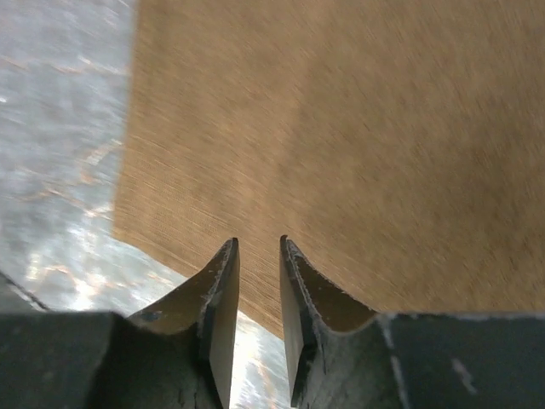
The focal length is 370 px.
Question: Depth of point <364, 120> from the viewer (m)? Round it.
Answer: Somewhere near 0.16 m.

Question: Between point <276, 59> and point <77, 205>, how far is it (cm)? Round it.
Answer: It comes to 18 cm.

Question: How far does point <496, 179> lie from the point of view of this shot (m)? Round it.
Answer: Around 0.14 m.

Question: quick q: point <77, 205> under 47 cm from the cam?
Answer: Yep.

